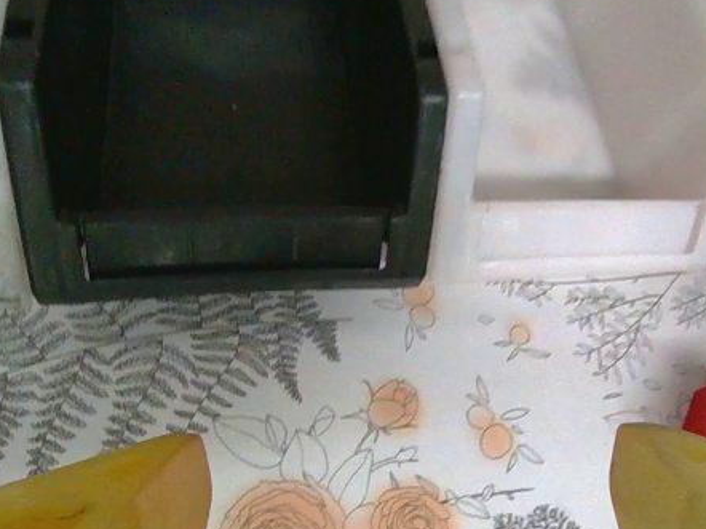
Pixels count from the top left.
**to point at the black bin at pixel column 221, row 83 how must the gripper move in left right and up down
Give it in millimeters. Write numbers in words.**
left: seventy-six millimetres, up: fifteen millimetres

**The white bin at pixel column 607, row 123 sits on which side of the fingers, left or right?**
right

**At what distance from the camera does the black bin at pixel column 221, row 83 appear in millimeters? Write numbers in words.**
two hundred fifty-eight millimetres

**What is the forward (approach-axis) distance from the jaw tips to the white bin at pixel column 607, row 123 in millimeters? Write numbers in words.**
two hundred thirteen millimetres

